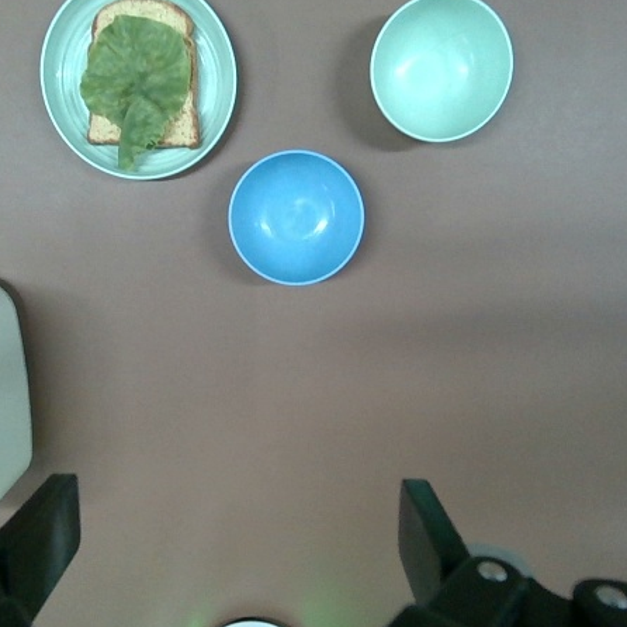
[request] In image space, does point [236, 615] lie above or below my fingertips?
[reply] Below.
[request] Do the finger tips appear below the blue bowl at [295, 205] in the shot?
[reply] Yep.
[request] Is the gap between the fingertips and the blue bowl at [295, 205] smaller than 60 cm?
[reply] Yep.
